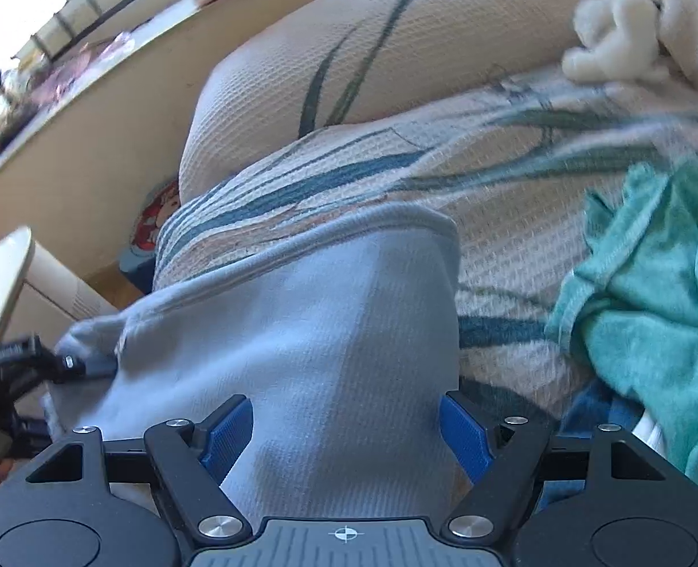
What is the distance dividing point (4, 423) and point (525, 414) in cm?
36.4

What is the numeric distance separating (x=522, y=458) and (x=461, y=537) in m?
0.028

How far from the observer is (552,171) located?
253mm

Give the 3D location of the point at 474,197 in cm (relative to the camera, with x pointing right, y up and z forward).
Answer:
(7.9, 5.5, 25.9)

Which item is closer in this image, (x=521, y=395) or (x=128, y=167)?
(x=521, y=395)

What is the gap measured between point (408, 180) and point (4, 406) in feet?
1.169

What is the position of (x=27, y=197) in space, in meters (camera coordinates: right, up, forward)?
(-0.776, 0.216, 0.811)

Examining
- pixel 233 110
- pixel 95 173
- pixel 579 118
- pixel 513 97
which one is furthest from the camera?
pixel 95 173

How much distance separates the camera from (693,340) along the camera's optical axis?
14.1 cm

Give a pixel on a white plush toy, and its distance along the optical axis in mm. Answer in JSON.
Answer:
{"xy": [616, 28], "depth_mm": 260}

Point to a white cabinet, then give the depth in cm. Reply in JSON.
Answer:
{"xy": [14, 269], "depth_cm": 44.3}

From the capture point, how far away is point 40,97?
0.871 metres

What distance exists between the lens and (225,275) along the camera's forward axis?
0.215 meters

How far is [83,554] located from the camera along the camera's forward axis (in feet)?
0.142

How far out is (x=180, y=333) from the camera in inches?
8.54

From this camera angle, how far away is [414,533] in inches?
2.16

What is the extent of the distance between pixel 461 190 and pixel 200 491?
0.794ft

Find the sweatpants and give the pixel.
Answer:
[323, 316]

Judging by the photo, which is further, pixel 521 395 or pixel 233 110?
pixel 233 110

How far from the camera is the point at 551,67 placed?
350 millimetres

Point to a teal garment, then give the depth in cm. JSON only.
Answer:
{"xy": [691, 316], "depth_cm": 14.8}
